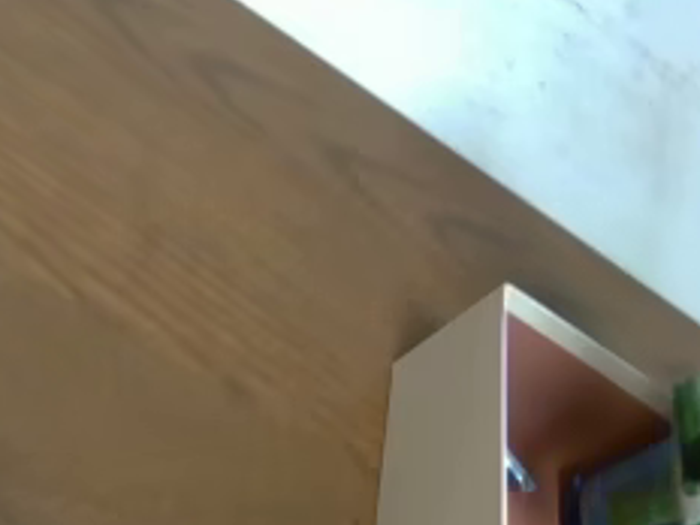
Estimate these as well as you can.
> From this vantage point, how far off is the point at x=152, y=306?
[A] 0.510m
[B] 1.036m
[A]
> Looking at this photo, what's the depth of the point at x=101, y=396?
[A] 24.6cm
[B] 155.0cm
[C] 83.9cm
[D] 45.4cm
[D]
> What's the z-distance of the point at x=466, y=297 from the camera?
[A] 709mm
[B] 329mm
[A]
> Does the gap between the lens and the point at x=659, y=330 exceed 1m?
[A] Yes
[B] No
[B]
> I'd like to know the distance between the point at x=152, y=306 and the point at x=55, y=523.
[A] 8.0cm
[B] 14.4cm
[B]
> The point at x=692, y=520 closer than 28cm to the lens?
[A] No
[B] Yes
[A]
